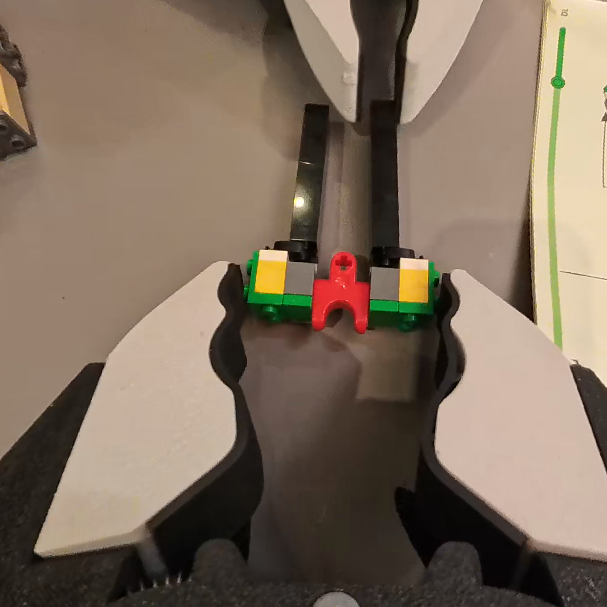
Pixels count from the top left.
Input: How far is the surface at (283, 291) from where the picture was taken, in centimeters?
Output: Roughly 12.7 centimeters.
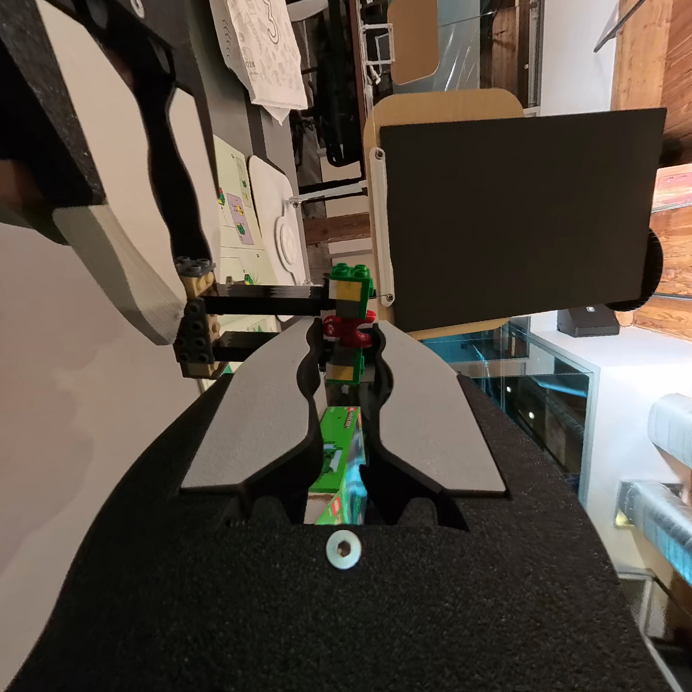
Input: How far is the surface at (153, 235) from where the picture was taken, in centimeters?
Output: Roughly 9.6 centimeters.
